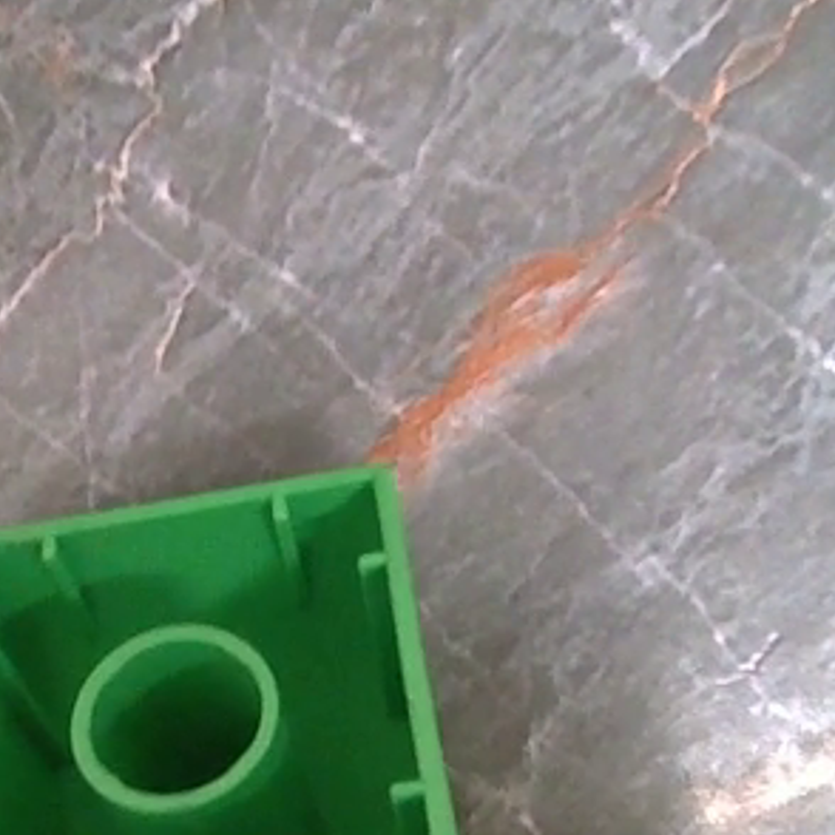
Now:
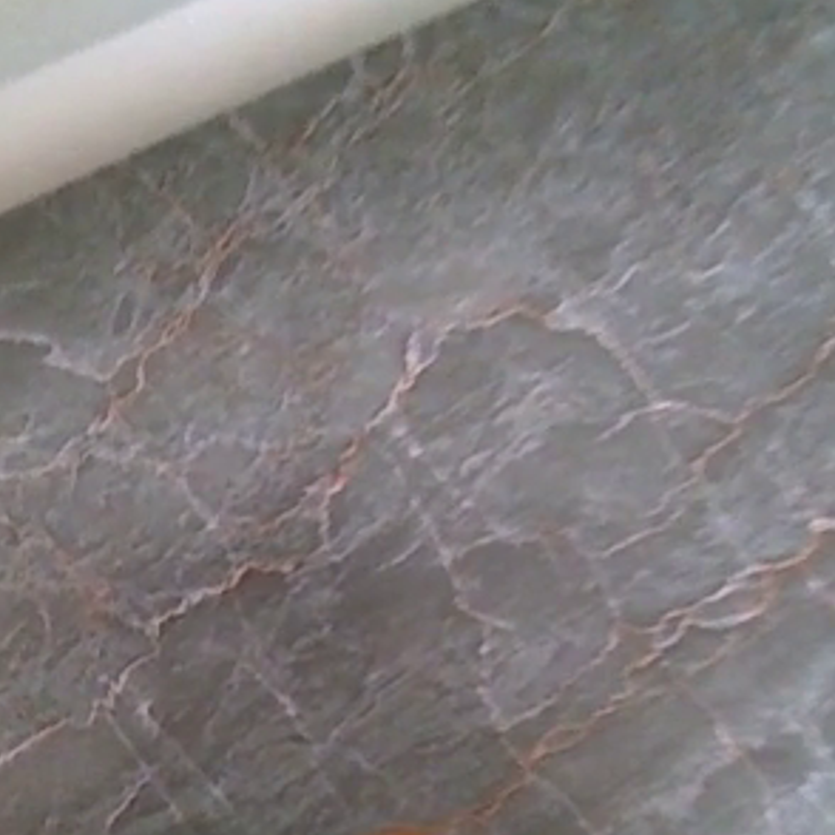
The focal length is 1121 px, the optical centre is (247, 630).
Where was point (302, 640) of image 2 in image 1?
[347, 30]
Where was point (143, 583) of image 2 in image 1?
[115, 17]
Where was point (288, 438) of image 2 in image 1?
out of view
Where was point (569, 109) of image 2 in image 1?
out of view
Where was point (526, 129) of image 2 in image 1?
out of view
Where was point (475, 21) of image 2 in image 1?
out of view
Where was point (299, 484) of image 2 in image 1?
out of view
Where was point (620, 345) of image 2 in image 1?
out of view
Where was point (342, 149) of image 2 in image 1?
out of view
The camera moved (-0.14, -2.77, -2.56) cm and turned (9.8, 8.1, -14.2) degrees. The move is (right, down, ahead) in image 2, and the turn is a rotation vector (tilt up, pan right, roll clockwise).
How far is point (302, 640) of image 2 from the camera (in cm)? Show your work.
Same point in image 1: (347, 30)
Lens distortion: small
Corrected for the turn = (347, 30) rotated by (-9.8, -8.1, 14.2) degrees = (298, 281)
Parallax in y = 281 - 640 = -359 px
Pixels from centre = 281 - 630 = -349 px
Depth = (focal length · move down - pixels from centre · move ahead) / parallax = (1121 · (-2.77) - (-349) · (-2.56)) / (-359) = (-3105.17 - 893.44) / (-359) = -3998.61 / (-359) = 11.1 cm
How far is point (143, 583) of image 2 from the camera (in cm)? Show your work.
Same point in image 1: (115, 17)
Lens distortion: small
Corrected for the turn = (115, 17) rotated by (-9.8, -8.1, 14.2) degrees = (93, 206)
Parallax in y = 206 - 583 = -377 px
Pixels from centre = 206 - 630 = -424 px
Depth = (focal length · move down - pixels from centre · move ahead) / parallax = (1121 · (-2.77) - (-424) · (-2.56)) / (-377) = (-3105.17 - 1085.44) / (-377) = -4190.61 / (-377) = 11.1 cm
